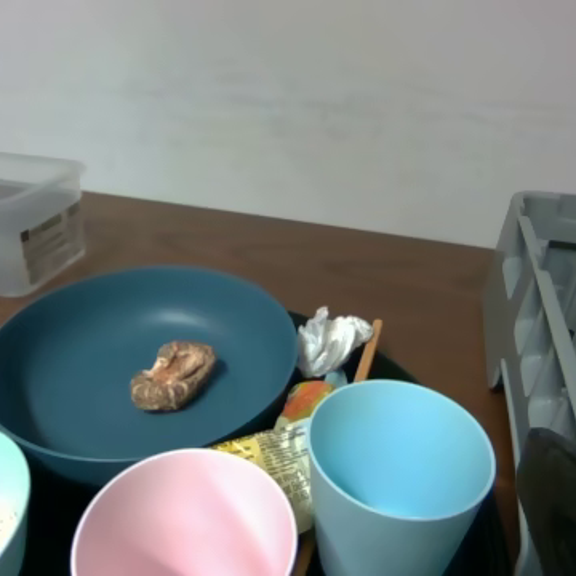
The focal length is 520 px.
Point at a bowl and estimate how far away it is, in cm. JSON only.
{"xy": [64, 354], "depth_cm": 38.2}
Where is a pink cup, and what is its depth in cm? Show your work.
Position in the image: (189, 514)
Edge pixels: (85, 512), (292, 512)
Apparent span = 292 − 85 = 207 px
Actual span ≈ 7.9 cm
Distance = focal length × actual span ÷ apparent span = 520 × 7.9 ÷ 207 = 19.8 cm
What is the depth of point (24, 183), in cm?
54.5
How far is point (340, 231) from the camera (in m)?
0.625
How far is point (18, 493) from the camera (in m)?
0.249
